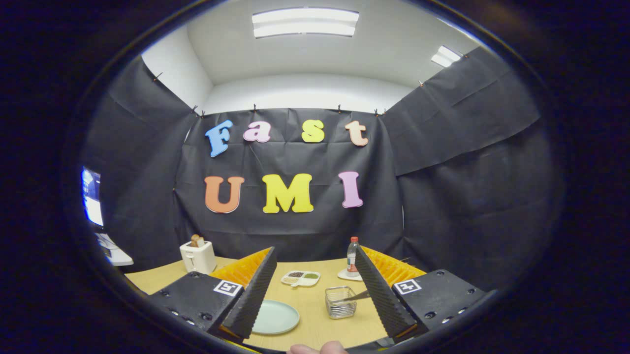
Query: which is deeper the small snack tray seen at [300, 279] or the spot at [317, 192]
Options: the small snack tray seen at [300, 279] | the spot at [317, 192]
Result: the spot at [317, 192]
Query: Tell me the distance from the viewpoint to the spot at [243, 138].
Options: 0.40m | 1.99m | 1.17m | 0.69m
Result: 1.17m
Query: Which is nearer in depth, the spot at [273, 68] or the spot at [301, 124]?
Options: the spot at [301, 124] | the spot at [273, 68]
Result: the spot at [301, 124]
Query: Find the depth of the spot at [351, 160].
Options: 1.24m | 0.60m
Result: 1.24m
